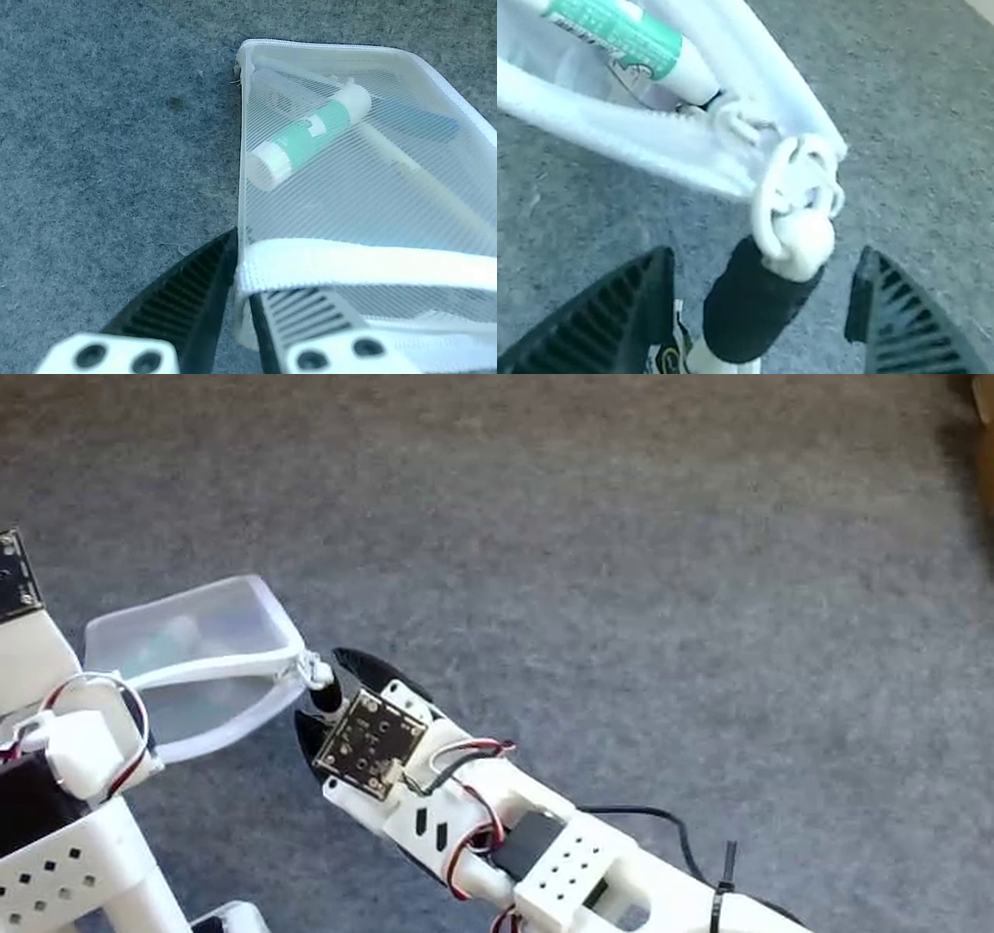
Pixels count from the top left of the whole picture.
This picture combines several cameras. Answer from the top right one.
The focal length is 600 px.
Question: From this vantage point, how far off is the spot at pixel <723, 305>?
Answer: about 12.5 cm

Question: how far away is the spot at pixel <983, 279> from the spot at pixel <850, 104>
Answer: about 11.7 cm

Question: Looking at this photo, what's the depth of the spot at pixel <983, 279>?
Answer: about 28.6 cm

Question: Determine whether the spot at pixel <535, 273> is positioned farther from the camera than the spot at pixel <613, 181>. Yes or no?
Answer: no

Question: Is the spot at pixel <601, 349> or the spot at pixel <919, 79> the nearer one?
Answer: the spot at pixel <601, 349>

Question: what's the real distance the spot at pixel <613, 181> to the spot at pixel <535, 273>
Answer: about 5.5 cm

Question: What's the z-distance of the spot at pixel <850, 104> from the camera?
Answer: about 34.3 cm

